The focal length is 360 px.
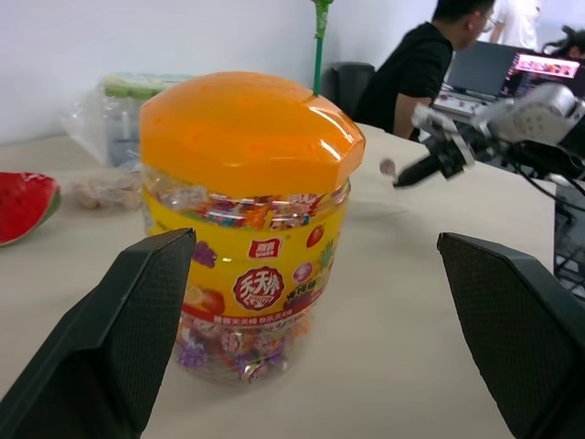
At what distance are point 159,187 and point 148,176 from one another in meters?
0.010

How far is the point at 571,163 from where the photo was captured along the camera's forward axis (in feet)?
1.322

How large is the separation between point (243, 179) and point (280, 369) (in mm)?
171

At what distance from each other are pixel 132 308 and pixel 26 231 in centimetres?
38.5

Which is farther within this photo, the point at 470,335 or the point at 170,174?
the point at 170,174

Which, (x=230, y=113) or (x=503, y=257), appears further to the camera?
(x=230, y=113)

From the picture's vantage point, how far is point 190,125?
0.169 meters

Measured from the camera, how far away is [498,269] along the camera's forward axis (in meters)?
0.074

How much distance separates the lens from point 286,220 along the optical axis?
0.185 metres

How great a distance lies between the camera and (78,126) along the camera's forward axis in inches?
20.94

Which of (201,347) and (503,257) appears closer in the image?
(503,257)

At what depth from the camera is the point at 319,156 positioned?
0.176m

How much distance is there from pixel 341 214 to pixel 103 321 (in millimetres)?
176

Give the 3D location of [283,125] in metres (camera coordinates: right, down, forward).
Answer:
(-0.003, -0.046, 0.176)

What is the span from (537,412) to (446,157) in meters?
0.424

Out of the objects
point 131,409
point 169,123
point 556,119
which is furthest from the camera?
point 556,119

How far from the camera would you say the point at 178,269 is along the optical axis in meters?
0.089

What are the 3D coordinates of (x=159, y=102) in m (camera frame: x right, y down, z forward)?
(-0.067, -0.061, 0.184)

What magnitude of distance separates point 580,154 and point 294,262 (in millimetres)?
369

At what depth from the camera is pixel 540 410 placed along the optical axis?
0.062 metres

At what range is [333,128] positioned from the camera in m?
0.190

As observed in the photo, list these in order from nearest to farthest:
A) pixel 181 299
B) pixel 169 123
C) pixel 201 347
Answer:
pixel 181 299 → pixel 169 123 → pixel 201 347

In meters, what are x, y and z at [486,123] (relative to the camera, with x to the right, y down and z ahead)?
(0.238, -0.119, 0.433)
